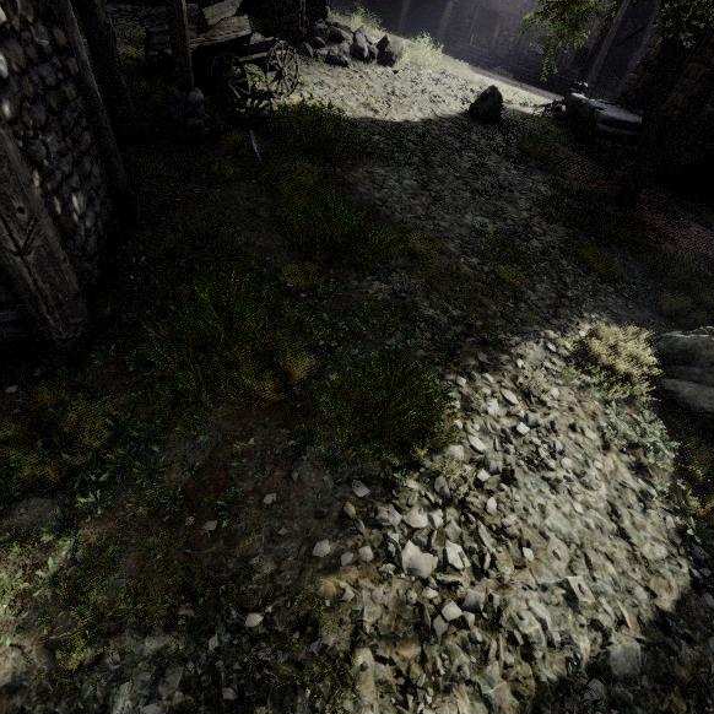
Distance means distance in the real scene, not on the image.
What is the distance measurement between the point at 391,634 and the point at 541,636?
1368 millimetres

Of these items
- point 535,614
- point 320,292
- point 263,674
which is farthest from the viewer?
point 320,292

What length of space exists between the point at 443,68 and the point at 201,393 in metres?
21.1

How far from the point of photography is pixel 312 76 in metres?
12.4

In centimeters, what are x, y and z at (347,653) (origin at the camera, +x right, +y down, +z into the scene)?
(-8, 239, 308)

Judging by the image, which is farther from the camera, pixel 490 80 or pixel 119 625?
pixel 490 80

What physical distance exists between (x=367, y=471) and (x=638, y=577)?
2.89m

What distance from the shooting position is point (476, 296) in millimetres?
6438

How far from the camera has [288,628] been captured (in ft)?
10.3

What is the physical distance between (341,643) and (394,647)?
44 centimetres

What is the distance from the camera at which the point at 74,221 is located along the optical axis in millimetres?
4653

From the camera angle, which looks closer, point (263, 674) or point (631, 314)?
point (263, 674)

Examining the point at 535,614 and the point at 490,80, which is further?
the point at 490,80

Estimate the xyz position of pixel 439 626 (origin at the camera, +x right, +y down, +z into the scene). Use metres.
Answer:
(0.70, 2.29, 3.26)

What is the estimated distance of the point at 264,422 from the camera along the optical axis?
13.5 ft

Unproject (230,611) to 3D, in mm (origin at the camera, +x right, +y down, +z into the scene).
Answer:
(-1059, 2124, 3175)

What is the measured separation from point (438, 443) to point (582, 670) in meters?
2.24

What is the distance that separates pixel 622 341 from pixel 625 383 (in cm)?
81

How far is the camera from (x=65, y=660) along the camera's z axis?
9.31 ft

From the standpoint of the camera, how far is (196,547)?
344 cm

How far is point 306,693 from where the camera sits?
2.86 meters

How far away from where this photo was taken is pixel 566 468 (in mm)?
4559

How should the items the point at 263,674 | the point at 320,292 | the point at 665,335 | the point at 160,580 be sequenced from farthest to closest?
1. the point at 665,335
2. the point at 320,292
3. the point at 160,580
4. the point at 263,674
